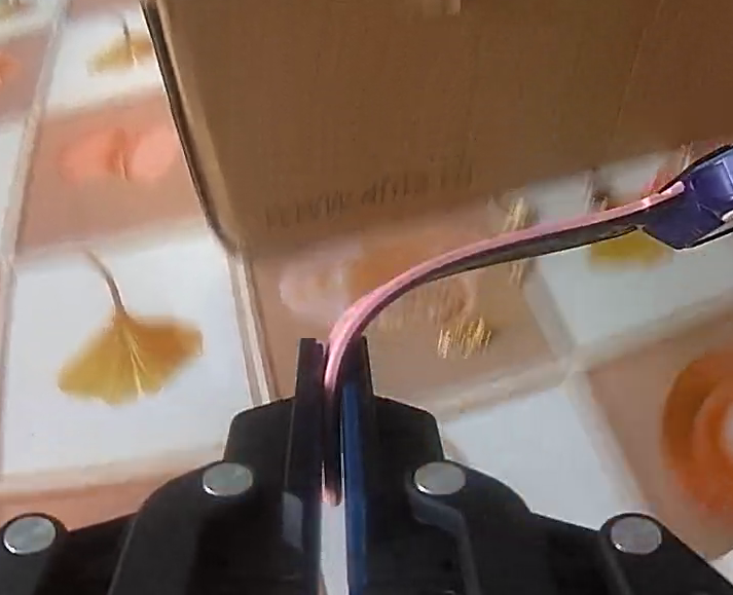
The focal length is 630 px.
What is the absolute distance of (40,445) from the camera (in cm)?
18.9

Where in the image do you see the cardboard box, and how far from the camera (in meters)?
(483, 43), 0.175 meters

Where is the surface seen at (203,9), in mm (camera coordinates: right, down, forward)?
(-41, -72, 144)

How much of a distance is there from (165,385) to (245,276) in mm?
51

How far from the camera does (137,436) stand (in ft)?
0.634

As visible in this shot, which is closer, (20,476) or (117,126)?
(20,476)

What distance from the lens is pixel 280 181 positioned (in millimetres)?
203

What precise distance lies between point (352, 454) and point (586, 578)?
3.9 cm

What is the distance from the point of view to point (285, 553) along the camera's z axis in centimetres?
7.6

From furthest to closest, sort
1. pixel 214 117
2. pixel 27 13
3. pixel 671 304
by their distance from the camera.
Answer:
pixel 27 13 > pixel 671 304 > pixel 214 117

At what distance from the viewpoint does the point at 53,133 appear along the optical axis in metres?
0.282

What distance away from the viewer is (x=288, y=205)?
0.214 meters

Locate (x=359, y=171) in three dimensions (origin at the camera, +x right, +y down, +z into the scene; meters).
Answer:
(-0.002, -0.042, 0.209)

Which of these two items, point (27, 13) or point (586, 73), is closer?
point (586, 73)

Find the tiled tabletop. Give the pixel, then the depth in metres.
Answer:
(123, 269), 0.233 metres

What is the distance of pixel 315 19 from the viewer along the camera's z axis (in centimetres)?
15.5

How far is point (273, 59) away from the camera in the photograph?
16.3 centimetres

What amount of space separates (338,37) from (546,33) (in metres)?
0.066

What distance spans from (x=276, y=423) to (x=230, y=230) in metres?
0.131
